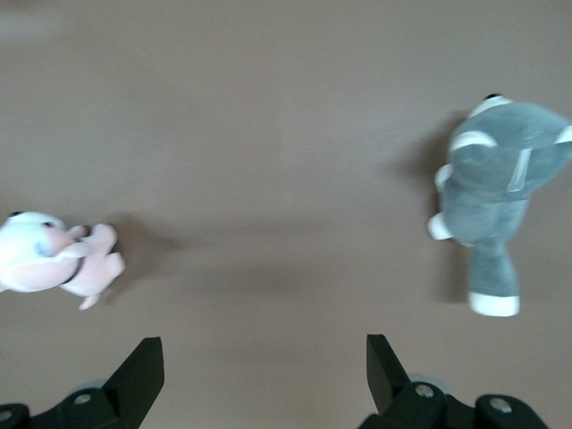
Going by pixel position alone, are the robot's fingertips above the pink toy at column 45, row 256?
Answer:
No
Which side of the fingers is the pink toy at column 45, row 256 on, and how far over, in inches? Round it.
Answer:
Left: 12 in
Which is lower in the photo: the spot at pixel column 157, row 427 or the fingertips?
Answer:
The spot at pixel column 157, row 427
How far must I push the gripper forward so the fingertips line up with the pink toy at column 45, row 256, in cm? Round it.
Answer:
Approx. 30 cm
